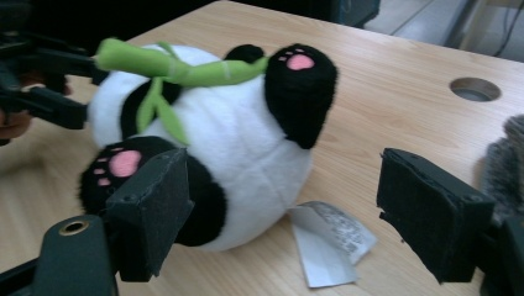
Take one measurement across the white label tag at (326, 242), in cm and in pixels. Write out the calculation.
True size: about 5.7 cm
Edges: (299, 250), (369, 231)
Size in pixels = sqrt((369 - 299)^2 + (250 - 231)^2) = 73 px
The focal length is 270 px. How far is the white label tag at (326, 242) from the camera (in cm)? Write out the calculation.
Distance from the camera = focal length * true size / size in pixels = 270 * 5.7 / 73 = 21.1 cm
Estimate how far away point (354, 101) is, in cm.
32.0
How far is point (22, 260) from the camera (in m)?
0.226
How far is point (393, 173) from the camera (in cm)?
8.6
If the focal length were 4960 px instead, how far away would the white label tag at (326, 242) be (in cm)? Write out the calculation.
Distance from the camera = focal length * true size / size in pixels = 4960 * 5.7 / 73 = 387.3 cm
